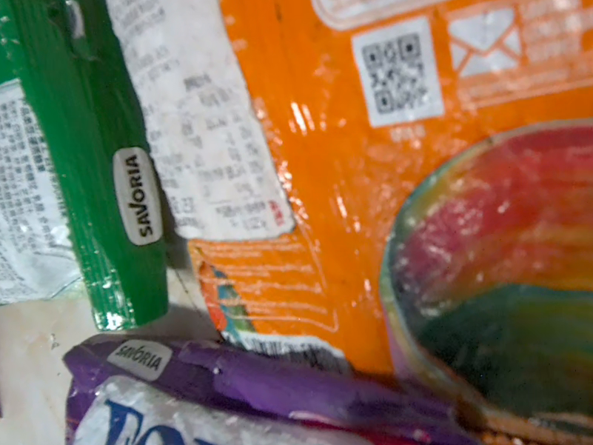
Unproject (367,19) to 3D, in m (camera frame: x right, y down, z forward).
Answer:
(0.010, -0.026, 0.065)

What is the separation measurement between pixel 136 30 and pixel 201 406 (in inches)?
3.14

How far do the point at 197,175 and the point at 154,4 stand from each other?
29mm

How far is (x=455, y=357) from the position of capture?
0.076 metres

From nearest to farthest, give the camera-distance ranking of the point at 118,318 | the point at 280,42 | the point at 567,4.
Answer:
the point at 567,4 < the point at 280,42 < the point at 118,318

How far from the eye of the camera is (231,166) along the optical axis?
95 millimetres

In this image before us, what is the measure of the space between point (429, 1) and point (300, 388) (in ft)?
0.243

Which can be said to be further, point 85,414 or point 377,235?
point 85,414

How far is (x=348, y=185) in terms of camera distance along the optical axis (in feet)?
0.253

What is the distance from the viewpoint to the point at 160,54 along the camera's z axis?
0.099 metres

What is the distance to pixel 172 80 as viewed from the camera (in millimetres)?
99

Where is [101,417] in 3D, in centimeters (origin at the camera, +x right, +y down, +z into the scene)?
(-4.8, 4.7, 15.0)

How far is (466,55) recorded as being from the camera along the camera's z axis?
5.9 cm

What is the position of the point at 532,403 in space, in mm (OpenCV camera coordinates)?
(36, 26, 72)

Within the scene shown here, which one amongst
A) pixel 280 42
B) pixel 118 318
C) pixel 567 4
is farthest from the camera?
pixel 118 318

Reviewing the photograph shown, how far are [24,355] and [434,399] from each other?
20.3cm

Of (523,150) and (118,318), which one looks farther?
(118,318)

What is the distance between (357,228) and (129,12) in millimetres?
60

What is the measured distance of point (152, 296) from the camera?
149 millimetres

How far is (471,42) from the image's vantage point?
0.190 feet

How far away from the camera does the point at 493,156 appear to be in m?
0.060

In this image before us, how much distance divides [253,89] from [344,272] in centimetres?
3.2
